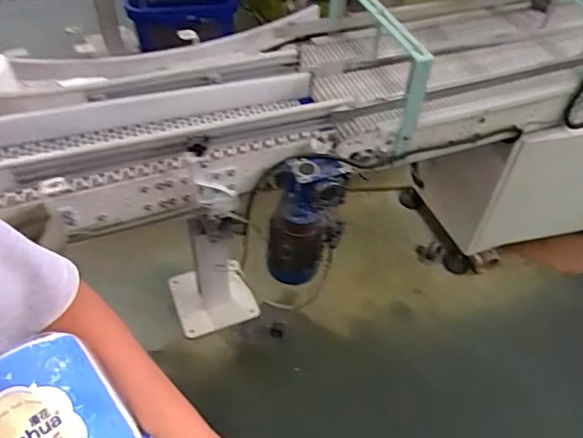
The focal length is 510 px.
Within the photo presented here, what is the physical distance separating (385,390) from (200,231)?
762 millimetres

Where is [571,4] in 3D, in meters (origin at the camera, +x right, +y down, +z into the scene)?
(0.800, -0.613, 1.444)

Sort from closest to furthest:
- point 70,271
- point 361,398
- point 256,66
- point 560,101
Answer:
point 70,271 < point 256,66 < point 560,101 < point 361,398

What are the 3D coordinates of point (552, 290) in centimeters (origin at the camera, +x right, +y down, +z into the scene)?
(92.5, 25.5, 179.9)

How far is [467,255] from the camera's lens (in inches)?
69.64

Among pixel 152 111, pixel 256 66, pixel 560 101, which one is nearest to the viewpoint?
pixel 152 111

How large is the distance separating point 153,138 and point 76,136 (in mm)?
178

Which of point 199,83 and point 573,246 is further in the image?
point 573,246

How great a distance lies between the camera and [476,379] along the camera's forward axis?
1630mm

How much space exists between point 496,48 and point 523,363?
39.37 inches

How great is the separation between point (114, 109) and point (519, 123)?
97.7 centimetres

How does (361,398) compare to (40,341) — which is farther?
(361,398)

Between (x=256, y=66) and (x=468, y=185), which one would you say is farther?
(x=468, y=185)

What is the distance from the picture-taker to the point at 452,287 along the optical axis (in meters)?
1.829

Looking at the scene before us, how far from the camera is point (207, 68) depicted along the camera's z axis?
1.150 meters

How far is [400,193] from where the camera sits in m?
1.997

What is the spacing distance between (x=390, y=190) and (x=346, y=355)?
0.683 metres

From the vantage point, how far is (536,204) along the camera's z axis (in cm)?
160.9

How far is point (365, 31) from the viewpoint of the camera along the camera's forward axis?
4.442 feet

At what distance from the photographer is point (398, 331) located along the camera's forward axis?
5.688ft

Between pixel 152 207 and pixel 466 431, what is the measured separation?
1.141m

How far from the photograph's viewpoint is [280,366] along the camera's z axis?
1.601 meters

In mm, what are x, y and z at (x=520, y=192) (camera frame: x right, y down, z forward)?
(717, -83, 1588)
